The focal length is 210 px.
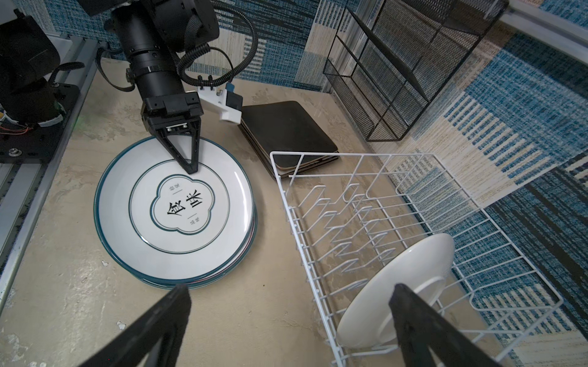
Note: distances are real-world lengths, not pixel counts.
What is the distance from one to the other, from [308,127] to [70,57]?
58.3cm

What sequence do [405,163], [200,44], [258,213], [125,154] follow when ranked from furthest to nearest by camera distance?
[405,163] → [258,213] → [125,154] → [200,44]

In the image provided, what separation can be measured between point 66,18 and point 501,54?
0.985 m

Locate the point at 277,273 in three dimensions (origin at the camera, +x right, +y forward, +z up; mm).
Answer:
(-23, 340, -143)

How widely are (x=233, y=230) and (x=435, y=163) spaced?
1.681ft

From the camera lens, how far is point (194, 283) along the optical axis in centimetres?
27.2

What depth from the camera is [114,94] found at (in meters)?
0.459

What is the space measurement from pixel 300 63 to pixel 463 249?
732mm

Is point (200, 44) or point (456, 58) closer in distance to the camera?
point (200, 44)

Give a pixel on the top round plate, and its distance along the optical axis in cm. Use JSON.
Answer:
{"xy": [178, 206], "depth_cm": 31.8}

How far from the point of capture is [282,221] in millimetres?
402

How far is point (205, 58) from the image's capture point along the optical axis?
0.665m

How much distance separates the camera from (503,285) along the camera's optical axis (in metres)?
0.415

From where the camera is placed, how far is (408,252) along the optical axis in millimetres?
221

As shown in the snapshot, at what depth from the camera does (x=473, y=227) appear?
17.79 inches

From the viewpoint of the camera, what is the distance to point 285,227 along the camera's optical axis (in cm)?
39.7

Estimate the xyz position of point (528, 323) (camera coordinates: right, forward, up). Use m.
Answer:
(0.445, 0.386, -0.250)

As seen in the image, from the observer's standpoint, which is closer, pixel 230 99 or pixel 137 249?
pixel 137 249
